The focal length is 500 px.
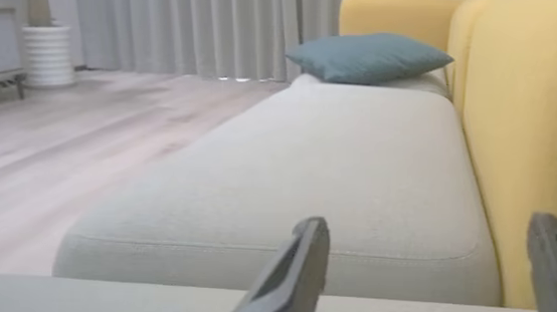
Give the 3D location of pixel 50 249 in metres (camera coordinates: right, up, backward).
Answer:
(-0.547, -0.237, -1.406)

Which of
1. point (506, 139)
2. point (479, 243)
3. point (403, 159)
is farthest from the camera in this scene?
point (403, 159)

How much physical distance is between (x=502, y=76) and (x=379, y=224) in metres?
0.354

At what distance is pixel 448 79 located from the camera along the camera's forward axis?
183.5 cm

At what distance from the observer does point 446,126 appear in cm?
111.0

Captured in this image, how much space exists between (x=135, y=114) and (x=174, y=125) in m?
0.319

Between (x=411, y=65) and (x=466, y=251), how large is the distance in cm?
120.9

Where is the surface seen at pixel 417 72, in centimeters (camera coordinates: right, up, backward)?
(48.0, 29.8, -170.9)

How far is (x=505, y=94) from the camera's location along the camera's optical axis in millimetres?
717

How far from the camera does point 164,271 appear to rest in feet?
2.085

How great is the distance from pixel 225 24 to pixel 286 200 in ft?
11.221

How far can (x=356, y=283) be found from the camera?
0.574 metres

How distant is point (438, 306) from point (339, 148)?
1.561 ft

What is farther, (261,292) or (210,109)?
(210,109)

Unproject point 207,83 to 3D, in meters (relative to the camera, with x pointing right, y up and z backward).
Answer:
(-0.467, 0.501, -3.790)

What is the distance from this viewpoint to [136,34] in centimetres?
415.2

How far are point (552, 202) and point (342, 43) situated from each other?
1452mm

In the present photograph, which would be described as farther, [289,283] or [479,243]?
[479,243]

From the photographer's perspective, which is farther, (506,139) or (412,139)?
(412,139)

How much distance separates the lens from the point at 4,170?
2.023 m

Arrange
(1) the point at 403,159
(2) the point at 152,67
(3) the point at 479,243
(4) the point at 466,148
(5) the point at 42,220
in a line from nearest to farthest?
(3) the point at 479,243, (1) the point at 403,159, (4) the point at 466,148, (5) the point at 42,220, (2) the point at 152,67

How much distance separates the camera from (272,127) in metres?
1.031

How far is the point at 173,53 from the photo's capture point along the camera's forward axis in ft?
13.495
